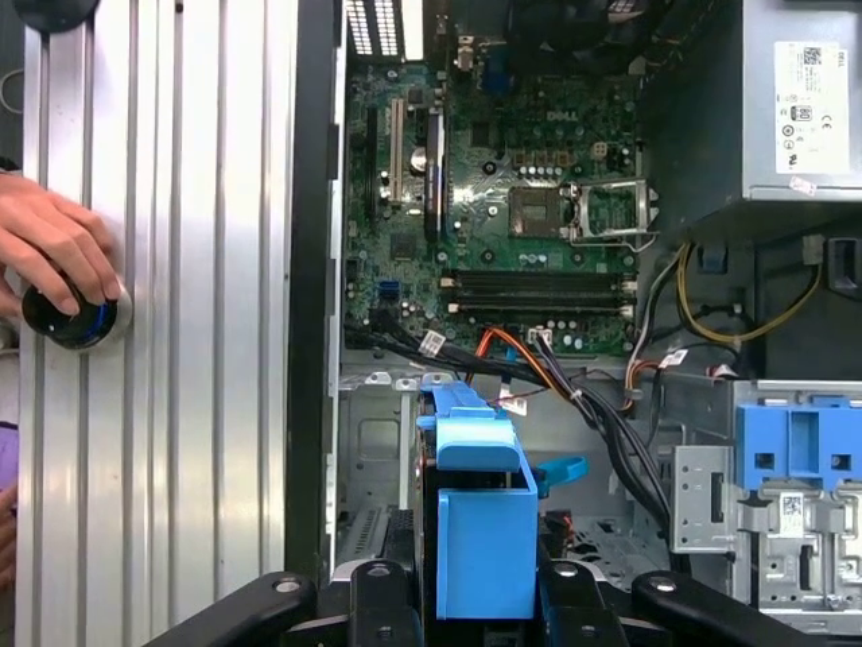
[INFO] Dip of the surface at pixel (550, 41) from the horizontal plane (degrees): 89
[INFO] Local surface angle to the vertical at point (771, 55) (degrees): 89
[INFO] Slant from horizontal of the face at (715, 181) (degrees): 89
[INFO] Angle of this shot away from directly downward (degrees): 2
